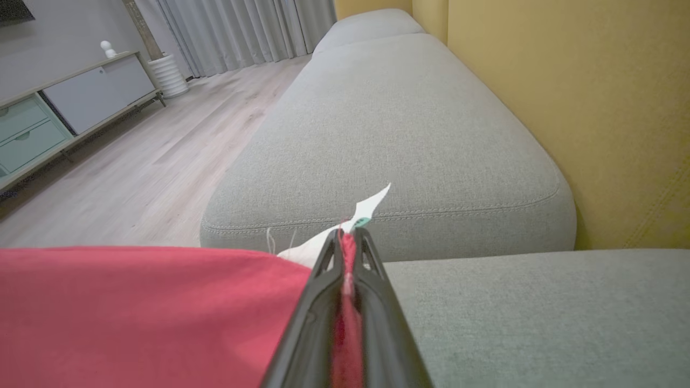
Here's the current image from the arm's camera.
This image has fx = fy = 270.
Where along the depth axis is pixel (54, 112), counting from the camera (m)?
1.569m
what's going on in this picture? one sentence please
a dark gripper is pinching a piece of red cloth with a white tag near it, above a grey sofa with a yellow back, with a low cabinet and curtains further off.
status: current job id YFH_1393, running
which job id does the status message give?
the job id is YFH_1393.
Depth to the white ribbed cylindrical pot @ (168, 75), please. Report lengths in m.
2.509m
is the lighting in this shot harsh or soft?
it's soft and fairly even, with no harsh shadows.
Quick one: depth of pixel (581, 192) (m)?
0.347m
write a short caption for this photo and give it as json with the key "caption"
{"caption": "a gripper holding red fabric over a grey sofa in a living room"}
